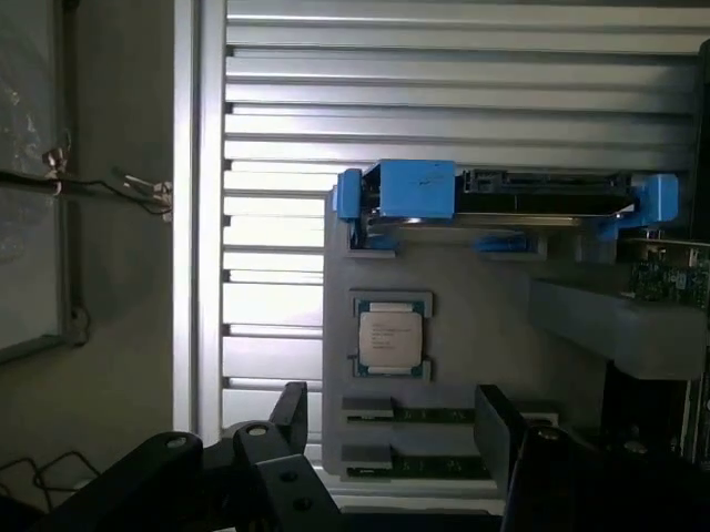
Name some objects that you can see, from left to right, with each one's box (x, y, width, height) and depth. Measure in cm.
gray plastic tray: [323, 208, 282, 266]; 30.9 cm
green circuit board: [347, 453, 143, 27]; 30.5 cm
green circuit board: [347, 406, 128, 18]; 30.4 cm
gray rectangular block: [529, 280, 178, 100]; 17.1 cm
green circuit board: [630, 260, 80, 50]; 26.0 cm

